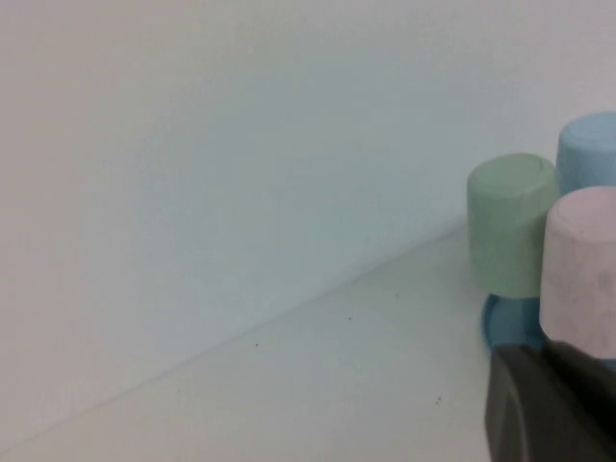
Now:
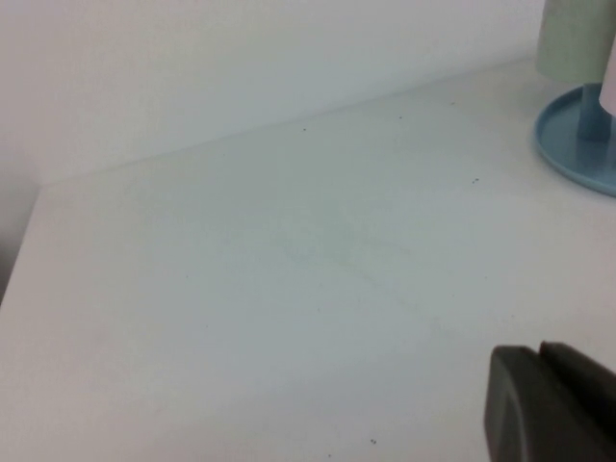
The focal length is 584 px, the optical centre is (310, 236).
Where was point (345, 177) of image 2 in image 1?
[315, 425]
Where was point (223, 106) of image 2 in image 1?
[178, 359]
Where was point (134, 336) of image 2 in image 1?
out of view
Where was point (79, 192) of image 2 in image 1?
out of view
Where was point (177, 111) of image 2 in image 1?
[131, 376]
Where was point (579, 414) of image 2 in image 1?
on the gripper
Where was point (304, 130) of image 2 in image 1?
[263, 365]
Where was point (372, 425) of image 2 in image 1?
out of view
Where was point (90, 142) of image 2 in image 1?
[45, 430]
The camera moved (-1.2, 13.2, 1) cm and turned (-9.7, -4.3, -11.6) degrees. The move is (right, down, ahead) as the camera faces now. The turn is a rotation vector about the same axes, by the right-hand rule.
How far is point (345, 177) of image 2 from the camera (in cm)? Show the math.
Match in image 1: (315, 425)
Lens distortion: small
Corrected for the turn = (315, 425) rotated by (9.7, 4.3, 11.6) degrees = (331, 323)
Shift in y = 323 − 177 = 146 px
Pixels from centre = 323 − 236 = 87 px
Depth = (focal length × move down − pixels from centre × move ahead) / shift = (584 × 13.2 − 87 × 1) / 146 = (7708.8 − 87) / 146 = 7621.8 / 146 = 52.2 cm
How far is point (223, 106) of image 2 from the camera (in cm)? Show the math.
Match in image 1: (178, 359)
Lens distortion: small
Corrected for the turn = (178, 359) rotated by (9.7, 4.3, 11.6) degrees = (214, 234)
Shift in y = 234 − 106 = 128 px
Pixels from centre = 234 − 236 = -2 px
Depth = (focal length × move down − pixels from centre × move ahead) / shift = (584 × 13.2 − (-2) × 1) / 128 = (7708.8 − (-2)) / 128 = 7710.8 / 128 = 60.2 cm
